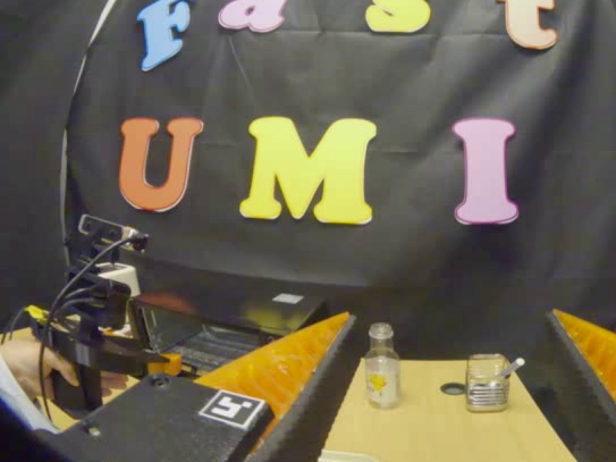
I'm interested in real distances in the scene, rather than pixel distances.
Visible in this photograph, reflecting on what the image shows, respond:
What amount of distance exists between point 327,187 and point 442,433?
679 mm

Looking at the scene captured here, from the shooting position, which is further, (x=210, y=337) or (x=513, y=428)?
(x=210, y=337)

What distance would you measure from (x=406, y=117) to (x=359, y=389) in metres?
0.732

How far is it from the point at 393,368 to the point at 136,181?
90.9 cm

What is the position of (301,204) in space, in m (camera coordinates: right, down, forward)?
(-0.018, -0.074, 0.934)

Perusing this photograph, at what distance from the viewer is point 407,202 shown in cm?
86.3

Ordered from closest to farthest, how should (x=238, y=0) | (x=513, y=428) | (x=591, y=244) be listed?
(x=513, y=428)
(x=591, y=244)
(x=238, y=0)

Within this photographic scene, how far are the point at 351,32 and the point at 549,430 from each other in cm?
115.4

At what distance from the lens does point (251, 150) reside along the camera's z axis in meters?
0.961

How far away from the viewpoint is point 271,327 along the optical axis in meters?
0.575

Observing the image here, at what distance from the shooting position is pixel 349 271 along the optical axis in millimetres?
916

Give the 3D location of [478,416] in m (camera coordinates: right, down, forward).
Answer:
(0.252, 0.386, 0.519)

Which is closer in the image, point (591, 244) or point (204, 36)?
point (591, 244)

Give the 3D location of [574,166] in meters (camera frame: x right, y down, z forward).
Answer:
(0.663, -0.173, 0.723)

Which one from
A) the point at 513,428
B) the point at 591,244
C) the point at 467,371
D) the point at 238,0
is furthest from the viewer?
the point at 238,0

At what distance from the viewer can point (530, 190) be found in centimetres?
77.1

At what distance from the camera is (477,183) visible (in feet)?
2.640

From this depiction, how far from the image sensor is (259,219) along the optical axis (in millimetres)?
965

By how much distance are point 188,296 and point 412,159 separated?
2.072 ft

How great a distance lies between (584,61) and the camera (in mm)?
691

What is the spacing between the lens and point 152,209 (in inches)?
40.64

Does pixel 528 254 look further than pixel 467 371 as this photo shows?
Yes

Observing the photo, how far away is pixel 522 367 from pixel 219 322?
767mm
